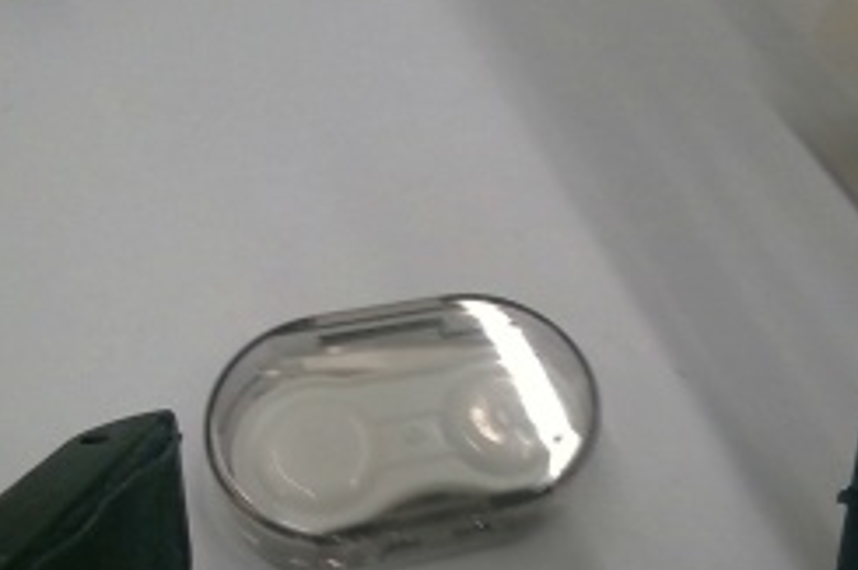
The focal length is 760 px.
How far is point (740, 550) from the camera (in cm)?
13.1
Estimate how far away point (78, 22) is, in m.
0.181
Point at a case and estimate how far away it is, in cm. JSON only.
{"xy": [404, 431], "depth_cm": 13.6}
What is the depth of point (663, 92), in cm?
18.7
